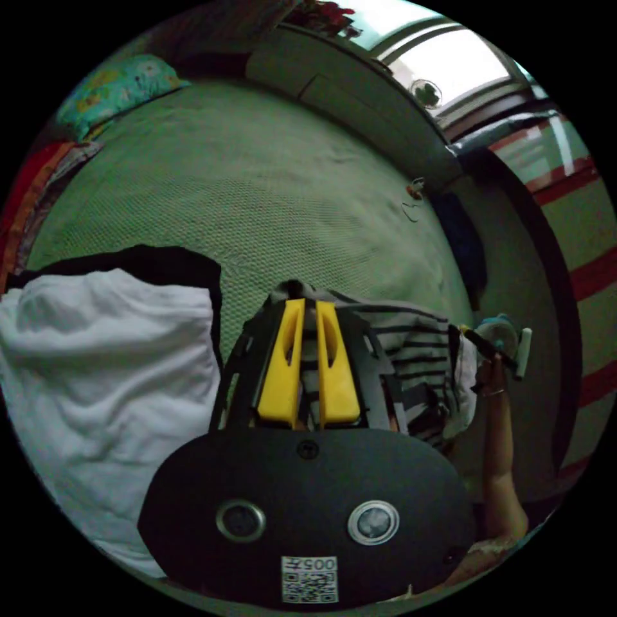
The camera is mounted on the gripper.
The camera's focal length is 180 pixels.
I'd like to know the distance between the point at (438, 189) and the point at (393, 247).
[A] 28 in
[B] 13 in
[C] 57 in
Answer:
C
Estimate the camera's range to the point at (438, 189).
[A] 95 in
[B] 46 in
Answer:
B
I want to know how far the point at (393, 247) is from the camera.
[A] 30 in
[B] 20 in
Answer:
B
